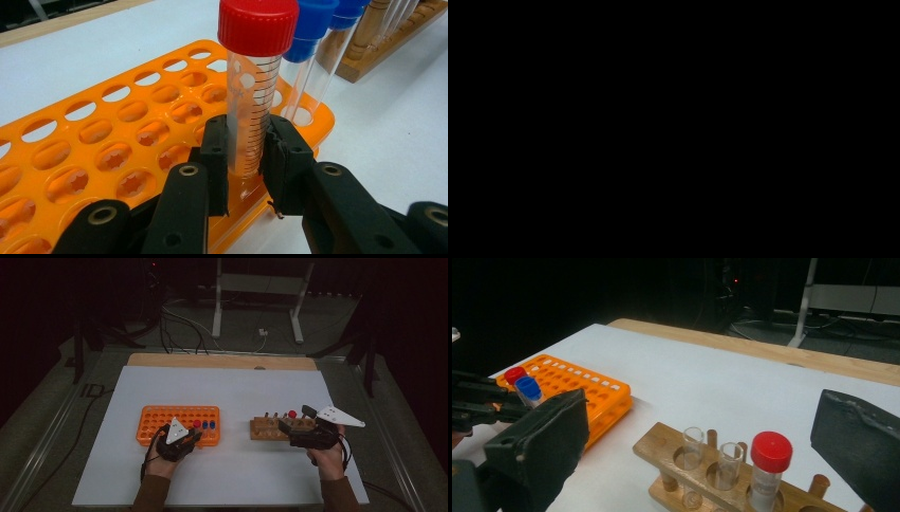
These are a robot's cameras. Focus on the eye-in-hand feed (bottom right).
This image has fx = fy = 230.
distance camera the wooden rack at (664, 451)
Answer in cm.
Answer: 18.5
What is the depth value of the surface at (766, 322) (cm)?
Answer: 167.5
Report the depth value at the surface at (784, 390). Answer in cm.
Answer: 34.8
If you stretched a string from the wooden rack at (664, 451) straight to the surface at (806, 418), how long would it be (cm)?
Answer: 21.6
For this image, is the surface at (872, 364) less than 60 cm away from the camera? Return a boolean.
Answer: true
